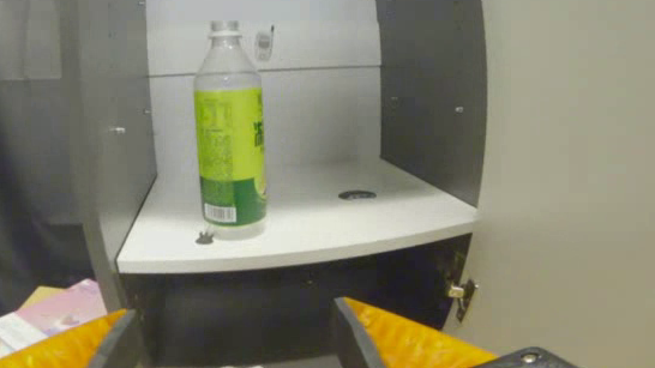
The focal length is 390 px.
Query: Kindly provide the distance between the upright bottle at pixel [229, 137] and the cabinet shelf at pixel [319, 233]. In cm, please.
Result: about 14.3cm
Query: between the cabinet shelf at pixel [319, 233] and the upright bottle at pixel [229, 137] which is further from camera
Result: the cabinet shelf
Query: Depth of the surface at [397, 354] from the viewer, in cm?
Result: about 11.2cm
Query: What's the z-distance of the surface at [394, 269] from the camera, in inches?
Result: about 25.0in
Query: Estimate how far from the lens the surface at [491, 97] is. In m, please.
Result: about 0.357m
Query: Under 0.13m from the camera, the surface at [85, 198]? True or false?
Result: false
